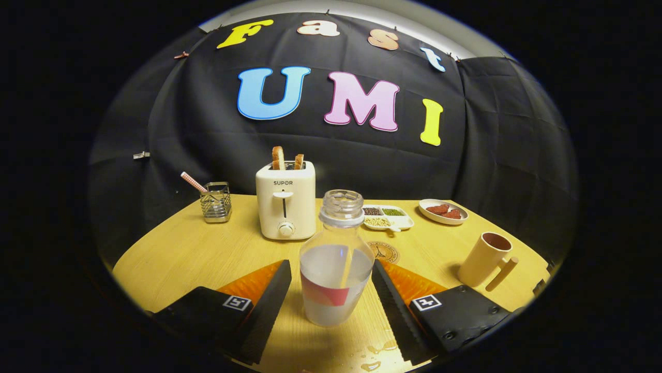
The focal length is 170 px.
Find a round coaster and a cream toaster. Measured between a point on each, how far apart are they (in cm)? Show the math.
Round coaster: at (385, 252), depth ≈ 32.7 cm
Cream toaster: at (283, 185), depth ≈ 29.7 cm
Offset in the image plane ≈ 25.3 cm
Depth offset = 32.7 - 29.7 = 3.0 cm
Distance = √(offset in the image plane² + depth offset²) = √(25.3² + 3.0²) = 25.5 cm
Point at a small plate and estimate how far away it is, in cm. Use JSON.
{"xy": [426, 203], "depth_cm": 61.7}
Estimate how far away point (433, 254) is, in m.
0.319
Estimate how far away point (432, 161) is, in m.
0.856
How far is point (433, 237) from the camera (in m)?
0.397
